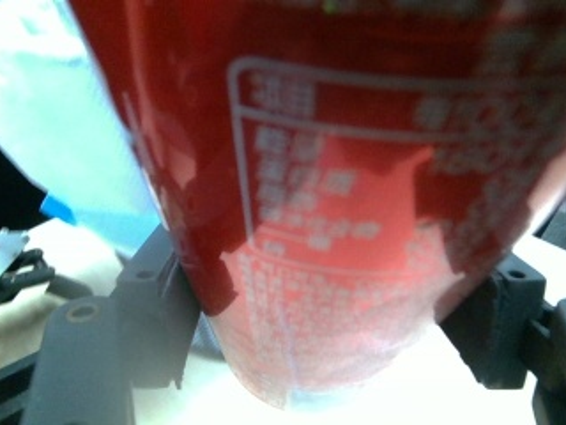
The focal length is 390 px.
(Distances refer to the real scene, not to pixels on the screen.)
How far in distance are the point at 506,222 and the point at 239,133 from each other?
0.116ft

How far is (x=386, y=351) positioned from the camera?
0.245ft

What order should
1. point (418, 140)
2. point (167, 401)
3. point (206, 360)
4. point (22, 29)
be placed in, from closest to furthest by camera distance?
point (418, 140), point (22, 29), point (167, 401), point (206, 360)

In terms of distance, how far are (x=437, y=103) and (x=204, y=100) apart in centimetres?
2.2

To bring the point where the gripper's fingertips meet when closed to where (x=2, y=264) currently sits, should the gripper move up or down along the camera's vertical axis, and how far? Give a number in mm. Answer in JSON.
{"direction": "down", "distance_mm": 33}

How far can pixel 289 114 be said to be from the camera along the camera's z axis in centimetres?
3.7

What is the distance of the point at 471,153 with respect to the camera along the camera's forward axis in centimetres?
3.9

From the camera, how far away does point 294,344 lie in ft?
0.228

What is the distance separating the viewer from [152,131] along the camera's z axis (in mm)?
44

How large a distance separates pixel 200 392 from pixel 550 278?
347mm

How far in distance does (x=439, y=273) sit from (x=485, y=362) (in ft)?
0.111

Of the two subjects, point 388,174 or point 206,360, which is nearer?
point 388,174

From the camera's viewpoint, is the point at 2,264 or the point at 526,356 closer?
the point at 526,356

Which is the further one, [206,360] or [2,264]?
[206,360]

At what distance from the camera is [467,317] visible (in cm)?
8.1

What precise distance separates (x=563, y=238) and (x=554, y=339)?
1570 millimetres

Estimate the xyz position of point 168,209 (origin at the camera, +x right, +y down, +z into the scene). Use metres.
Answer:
(-0.017, 0.000, 0.056)

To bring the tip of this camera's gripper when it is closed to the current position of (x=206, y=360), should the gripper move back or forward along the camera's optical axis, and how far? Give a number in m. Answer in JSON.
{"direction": "forward", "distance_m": 0.221}

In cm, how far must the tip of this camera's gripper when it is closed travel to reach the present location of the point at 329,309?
5.4

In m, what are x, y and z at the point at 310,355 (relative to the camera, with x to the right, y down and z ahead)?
(0.005, 0.027, 0.072)

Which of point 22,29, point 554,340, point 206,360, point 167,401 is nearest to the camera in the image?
point 554,340

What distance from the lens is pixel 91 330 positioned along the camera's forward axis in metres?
0.060

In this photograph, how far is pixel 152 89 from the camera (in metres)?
0.039

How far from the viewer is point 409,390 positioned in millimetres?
305

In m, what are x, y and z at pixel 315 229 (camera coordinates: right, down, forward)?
(0.004, 0.002, 0.047)

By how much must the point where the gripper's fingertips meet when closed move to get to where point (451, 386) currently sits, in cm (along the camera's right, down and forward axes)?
(12.7, 13.2, 19.3)
